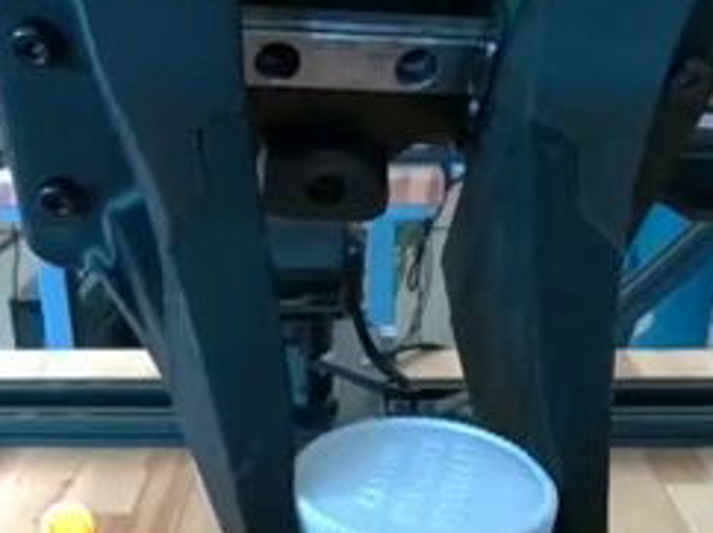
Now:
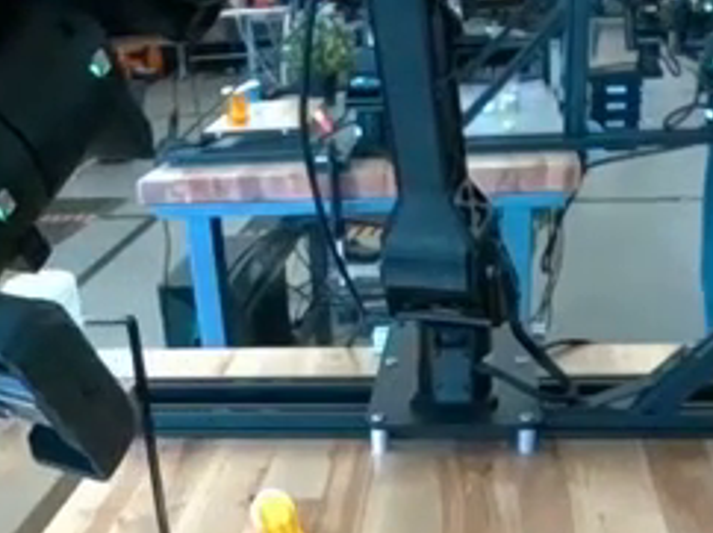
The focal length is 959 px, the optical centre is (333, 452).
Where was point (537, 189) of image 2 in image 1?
[402, 202]
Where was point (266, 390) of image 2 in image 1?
[81, 393]
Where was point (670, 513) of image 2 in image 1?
hidden
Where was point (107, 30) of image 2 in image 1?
moved
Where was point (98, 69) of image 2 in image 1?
moved
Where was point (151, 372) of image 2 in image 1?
out of view
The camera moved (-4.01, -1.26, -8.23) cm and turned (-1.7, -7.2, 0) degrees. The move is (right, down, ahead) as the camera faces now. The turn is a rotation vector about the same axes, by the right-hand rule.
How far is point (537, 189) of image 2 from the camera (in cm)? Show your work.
In image 1: (402, 202)
Lens distortion: small
With the camera's turn undone = (402, 202) rotated by (1.7, 7.2, 0) degrees = (526, 167)
Disparity in y = 167 - 189 = -22 px
Pixels from centre = 167 - 452 = -285 px
Depth = (focal length · move down - pixels from centre · move ahead) / disparity = (959 · (-1.26) - (-285) · (-8.23)) / (-22) = (-1208.34 - 2345.55) / (-22) = -3553.89 / (-22) = 161.5 cm
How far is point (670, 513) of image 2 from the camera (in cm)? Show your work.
In image 1: hidden, so can't triangulate
Estimated depth ≈ 61.1 cm
